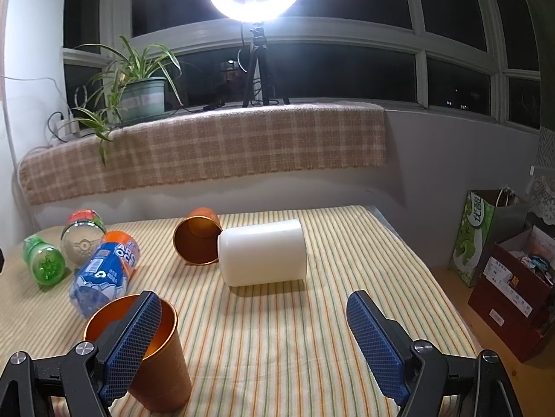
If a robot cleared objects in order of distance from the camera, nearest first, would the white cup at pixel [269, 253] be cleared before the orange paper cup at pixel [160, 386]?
no
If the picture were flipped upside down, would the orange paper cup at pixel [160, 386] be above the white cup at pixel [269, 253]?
yes
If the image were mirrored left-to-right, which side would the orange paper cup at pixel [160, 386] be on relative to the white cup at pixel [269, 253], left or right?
right
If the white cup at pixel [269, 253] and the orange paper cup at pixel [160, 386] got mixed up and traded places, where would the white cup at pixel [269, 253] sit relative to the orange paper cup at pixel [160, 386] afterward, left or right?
left
